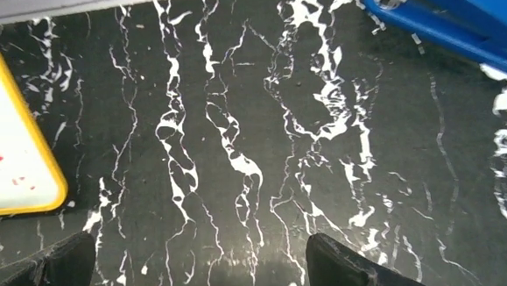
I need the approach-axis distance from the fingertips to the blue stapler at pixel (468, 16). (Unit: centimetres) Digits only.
20.6
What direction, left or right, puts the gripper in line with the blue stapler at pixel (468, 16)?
right
